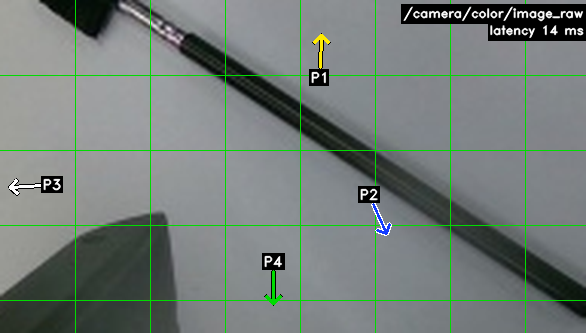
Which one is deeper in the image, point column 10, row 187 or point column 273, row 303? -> It's point column 10, row 187.
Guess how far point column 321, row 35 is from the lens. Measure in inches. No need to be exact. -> It's 6 inches away.
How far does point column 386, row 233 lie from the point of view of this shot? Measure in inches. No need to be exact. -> I'd say 6 inches.
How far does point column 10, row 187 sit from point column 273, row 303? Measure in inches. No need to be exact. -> I'd say 3 inches.
